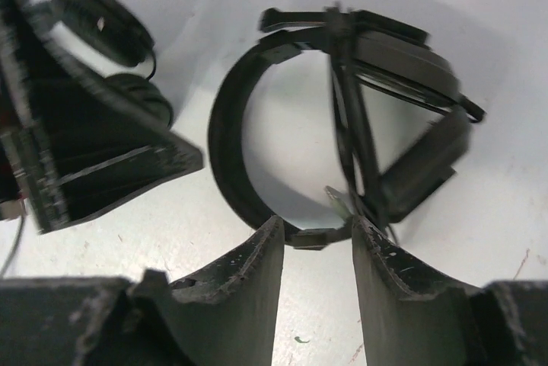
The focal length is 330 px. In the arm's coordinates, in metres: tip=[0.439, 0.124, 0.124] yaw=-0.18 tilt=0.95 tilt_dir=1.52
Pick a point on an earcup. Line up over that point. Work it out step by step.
Earcup: at (103, 23)
Spot straight below the gripper: (344, 213)
Error right in the picture ~ -0.165 m
Error up in the picture ~ 0.140 m
Picture right, in the arm's axes = (cos(yaw), sin(yaw)) = (cos(-0.18), sin(-0.18)) = (0.984, -0.179)
Picture up, in the arm's axes = (-sin(yaw), cos(yaw)) = (0.179, 0.984)
Move = error right * picture right + error up * picture up = -0.165 * (0.984, -0.179) + 0.140 * (0.179, 0.984) = (-0.137, 0.167) m
New position = tip + move = (0.439, 0.124) + (-0.137, 0.167) = (0.302, 0.291) m
Length of the move = sqrt((-0.137)**2 + 0.167**2) = 0.216 m
Lined up before moving (within 0.02 m)? 0.216 >= 0.02, so no
